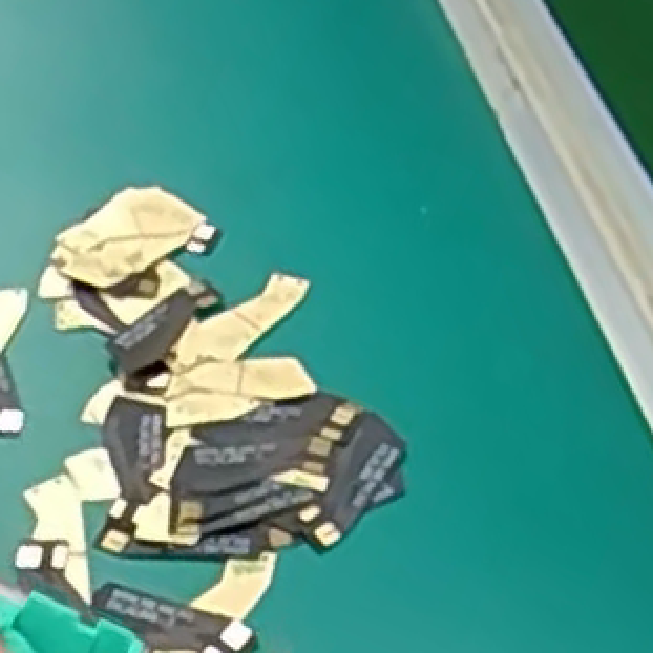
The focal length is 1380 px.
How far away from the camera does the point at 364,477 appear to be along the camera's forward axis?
12.46 inches

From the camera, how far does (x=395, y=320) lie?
0.362 m

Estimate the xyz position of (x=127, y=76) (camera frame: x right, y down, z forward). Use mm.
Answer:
(-64, -81, 452)

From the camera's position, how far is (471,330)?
35.6 centimetres

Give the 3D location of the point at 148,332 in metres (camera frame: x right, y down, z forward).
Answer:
(-0.044, 0.001, 0.349)

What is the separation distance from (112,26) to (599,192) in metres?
0.181

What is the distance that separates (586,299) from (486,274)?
29mm

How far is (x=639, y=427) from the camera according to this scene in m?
0.330

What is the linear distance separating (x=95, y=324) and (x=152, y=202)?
0.048 metres

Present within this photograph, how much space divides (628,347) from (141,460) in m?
0.126

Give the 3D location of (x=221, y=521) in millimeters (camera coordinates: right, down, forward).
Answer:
(-23, 43, 306)

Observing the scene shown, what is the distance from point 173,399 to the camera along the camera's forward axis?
0.333 meters

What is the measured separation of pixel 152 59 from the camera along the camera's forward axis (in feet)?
1.497

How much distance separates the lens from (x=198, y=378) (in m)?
0.338

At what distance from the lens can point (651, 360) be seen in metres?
0.347

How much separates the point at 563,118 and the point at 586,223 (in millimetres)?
51

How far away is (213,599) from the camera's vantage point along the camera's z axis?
294 mm
